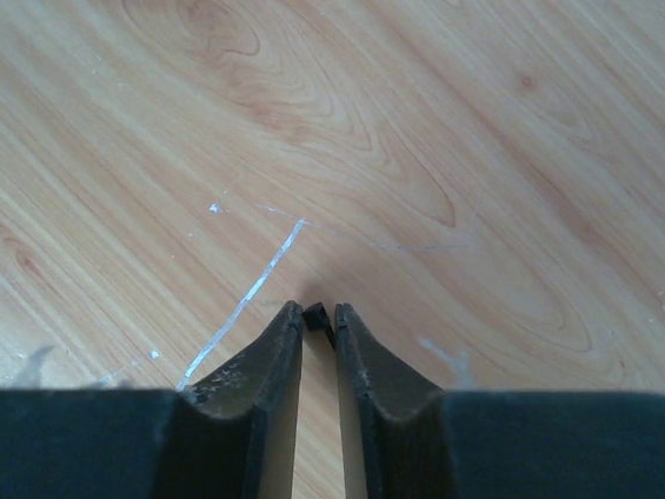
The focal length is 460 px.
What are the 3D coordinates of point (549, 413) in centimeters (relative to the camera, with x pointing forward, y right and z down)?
(3.4, 1.6, 1.2)

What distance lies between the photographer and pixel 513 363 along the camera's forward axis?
0.155 metres

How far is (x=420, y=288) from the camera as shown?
154mm

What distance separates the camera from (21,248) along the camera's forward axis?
15.2cm

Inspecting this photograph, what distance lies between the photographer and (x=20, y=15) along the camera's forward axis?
152 mm

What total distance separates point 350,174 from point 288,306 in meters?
0.049

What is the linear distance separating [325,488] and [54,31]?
0.180m

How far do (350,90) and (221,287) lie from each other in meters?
0.079

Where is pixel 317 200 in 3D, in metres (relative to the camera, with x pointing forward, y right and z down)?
(0.154, -0.005, -0.016)

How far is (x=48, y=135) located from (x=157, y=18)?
54 millimetres

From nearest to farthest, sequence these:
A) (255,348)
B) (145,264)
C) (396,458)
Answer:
(396,458)
(255,348)
(145,264)

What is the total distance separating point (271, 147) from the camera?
153 mm

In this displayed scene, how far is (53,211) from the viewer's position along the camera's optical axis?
152 mm

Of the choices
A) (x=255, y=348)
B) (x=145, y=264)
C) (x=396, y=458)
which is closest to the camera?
(x=396, y=458)

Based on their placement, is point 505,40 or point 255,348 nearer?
point 255,348

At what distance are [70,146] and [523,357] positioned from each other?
169mm

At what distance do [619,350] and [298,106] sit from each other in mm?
136

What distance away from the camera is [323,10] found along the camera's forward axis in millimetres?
154

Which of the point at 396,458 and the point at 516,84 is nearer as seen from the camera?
the point at 396,458

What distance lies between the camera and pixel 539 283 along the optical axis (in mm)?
155

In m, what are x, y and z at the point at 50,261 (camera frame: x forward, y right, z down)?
(0.152, -0.096, 0.004)

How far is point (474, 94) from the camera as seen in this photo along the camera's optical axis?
15.5 centimetres
